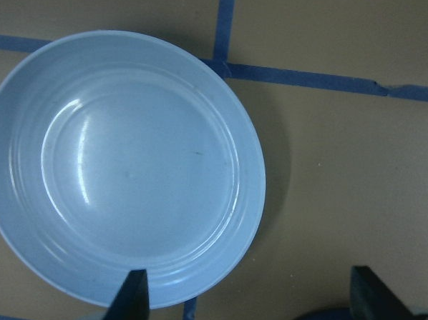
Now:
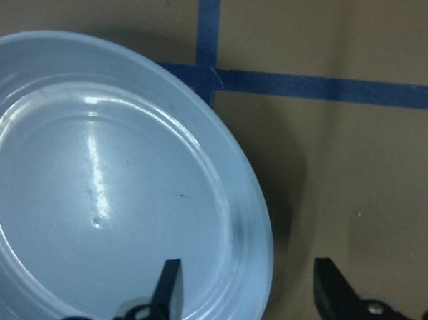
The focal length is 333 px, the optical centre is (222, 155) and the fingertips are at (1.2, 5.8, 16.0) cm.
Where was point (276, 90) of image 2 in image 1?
[267, 78]
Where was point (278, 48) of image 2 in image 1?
[269, 51]
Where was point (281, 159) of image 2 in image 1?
[268, 127]
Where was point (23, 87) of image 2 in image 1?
[83, 71]
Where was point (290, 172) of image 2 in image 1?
[274, 136]
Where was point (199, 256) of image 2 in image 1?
[207, 199]
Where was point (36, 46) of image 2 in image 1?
[103, 42]
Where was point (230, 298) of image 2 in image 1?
[229, 230]
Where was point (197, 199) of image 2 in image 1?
[208, 155]
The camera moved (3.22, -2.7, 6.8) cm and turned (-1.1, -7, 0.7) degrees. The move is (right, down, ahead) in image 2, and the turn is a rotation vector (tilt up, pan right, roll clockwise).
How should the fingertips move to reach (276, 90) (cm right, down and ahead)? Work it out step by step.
Same point in image 1: (267, 78)
Lens distortion: small
Corrected for the turn = (267, 78) rotated by (1.1, 7, -0.7) degrees = (309, 68)
Disparity in x = 309 - 276 = 33 px
Pixels from centre = 309 - 222 = 87 px
Depth = (focal length * move right - pixels from centre * move ahead) / disparity = (333 * 3.22 - 87 * 6.8) / 33 = (1072.26 - 591.6) / 33 = 480.66 / 33 = 14.6 cm
Right of the camera = (x - centre x) * depth / focal length = (276 - 222) * 14.6 / 333 = 2.4 cm
Down from the camera = (y - centre y) * depth / focal length = (90 - 155) * 14.6 / 333 = -2.8 cm
From the fingertips = (right, down, depth) - fingertips = (2.4, -2.8, 14.6) - (1.2, 5.8, 16.0) = (1.2, -8.6, -1.4) cm
Is that point where the fingertips would close? no
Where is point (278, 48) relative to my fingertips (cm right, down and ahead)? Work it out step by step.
Same point in image 1: (269, 51)
Lens distortion: small
Corrected for the turn = (269, 51) rotated by (1.1, 7, -0.7) degrees = (311, 40)
Disparity in x = 311 - 278 = 33 px
Pixels from centre = 311 - 222 = 89 px
Depth = (focal length * move right - pixels from centre * move ahead) / disparity = (333 * 3.22 - 89 * 6.8) / 33 = (1072.26 - 605.2) / 33 = 467.06 / 33 = 14.2 cm
Right of the camera = (x - centre x) * depth / focal length = (278 - 222) * 14.2 / 333 = 2.4 cm
Down from the camera = (y - centre y) * depth / focal length = (48 - 155) * 14.2 / 333 = -4.6 cm
From the fingertips = (right, down, depth) - fingertips = (2.4, -4.6, 14.2) - (1.2, 5.8, 16.0) = (1.2, -10.4, -1.8) cm
Is that point where the fingertips would close? no
